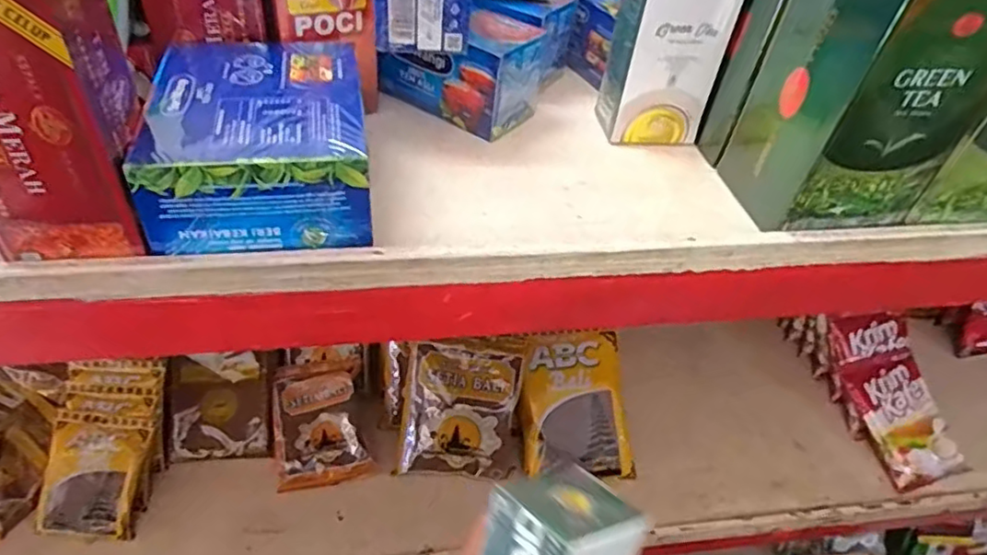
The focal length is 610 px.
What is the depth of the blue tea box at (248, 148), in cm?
33.2
